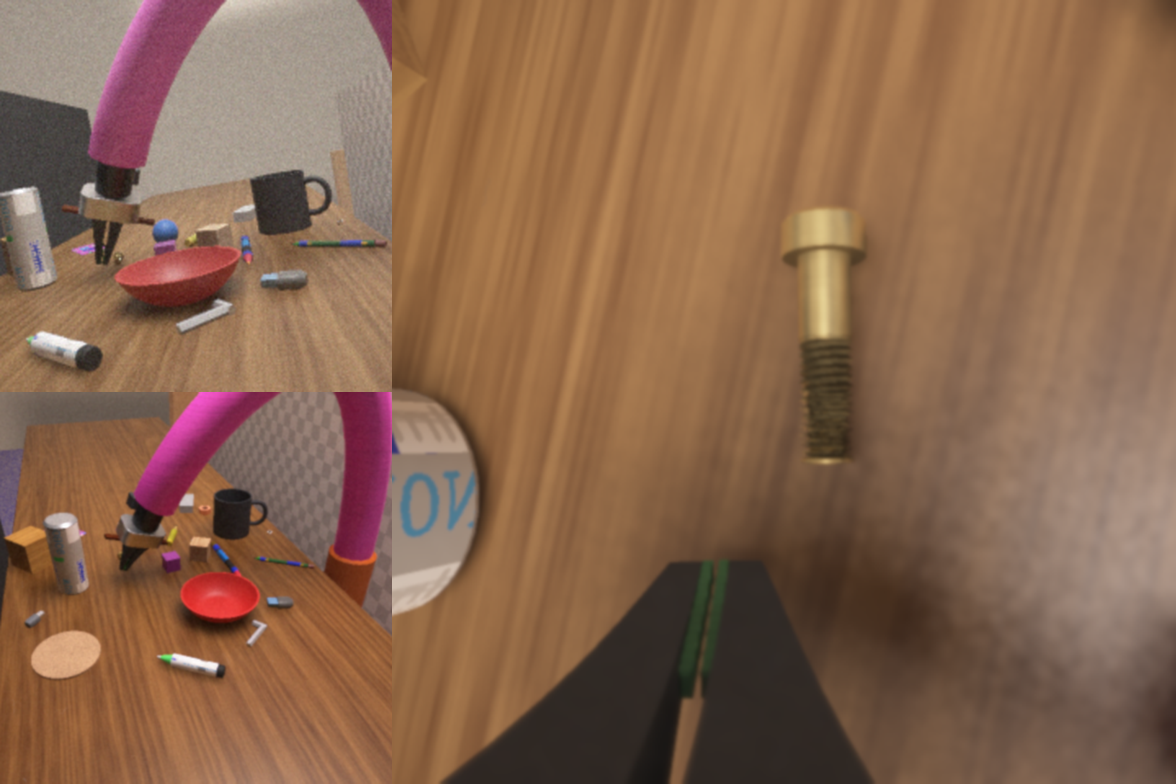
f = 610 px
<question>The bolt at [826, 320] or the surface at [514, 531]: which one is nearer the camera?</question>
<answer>bolt at [826, 320]</answer>
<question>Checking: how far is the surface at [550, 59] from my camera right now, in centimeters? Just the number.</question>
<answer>14.8</answer>
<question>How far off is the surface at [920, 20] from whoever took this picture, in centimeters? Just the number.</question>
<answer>11.7</answer>
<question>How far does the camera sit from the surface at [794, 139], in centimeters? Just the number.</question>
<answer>12.4</answer>
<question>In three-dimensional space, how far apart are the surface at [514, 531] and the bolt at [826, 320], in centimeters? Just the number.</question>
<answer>8.9</answer>
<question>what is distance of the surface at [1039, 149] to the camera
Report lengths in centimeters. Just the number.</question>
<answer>10.8</answer>
